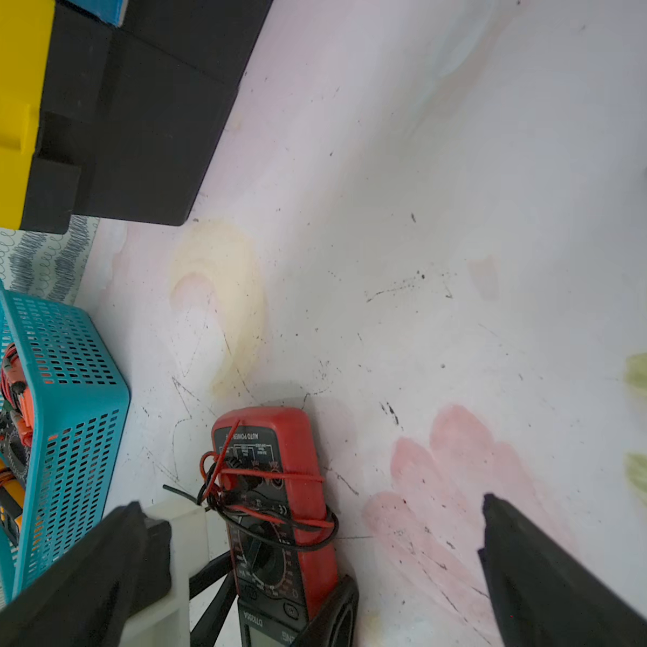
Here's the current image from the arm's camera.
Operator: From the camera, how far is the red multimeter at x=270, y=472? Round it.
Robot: Around 22 cm.
